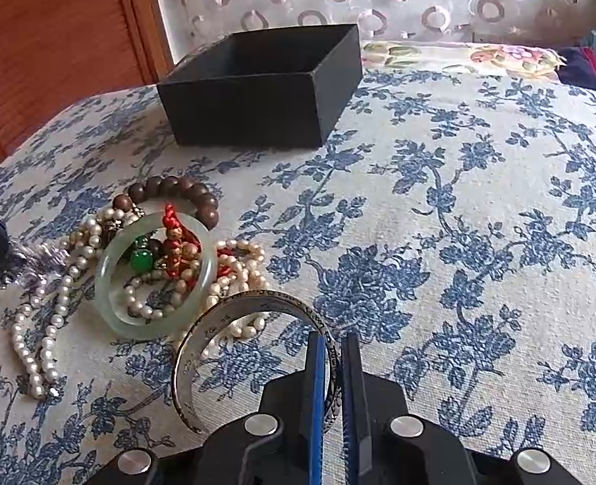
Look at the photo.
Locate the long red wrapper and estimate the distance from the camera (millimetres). Long red wrapper not found.
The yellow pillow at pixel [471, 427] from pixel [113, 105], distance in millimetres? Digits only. No yellow pillow in this image.
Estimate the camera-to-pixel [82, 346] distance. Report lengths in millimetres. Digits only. 185
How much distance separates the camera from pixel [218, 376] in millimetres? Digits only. 163
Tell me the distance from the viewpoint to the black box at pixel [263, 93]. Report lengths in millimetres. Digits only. 257
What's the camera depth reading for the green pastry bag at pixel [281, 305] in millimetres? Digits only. Can't see any green pastry bag.
